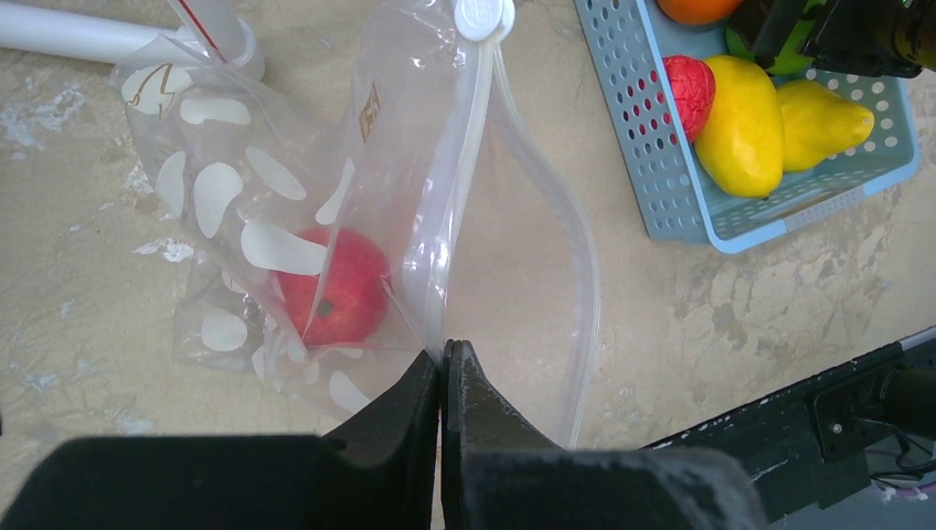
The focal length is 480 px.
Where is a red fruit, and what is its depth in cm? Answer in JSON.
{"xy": [690, 76], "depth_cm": 34.3}
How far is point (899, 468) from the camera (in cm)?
47.5
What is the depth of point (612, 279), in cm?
39.9
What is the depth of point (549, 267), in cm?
38.6
